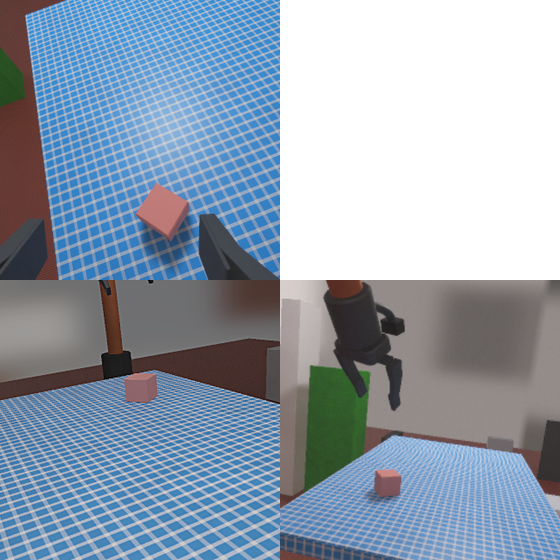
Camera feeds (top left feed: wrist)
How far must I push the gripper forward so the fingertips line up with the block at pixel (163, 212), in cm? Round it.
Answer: Roughly 15 centimeters.
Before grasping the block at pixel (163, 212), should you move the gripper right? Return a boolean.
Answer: True
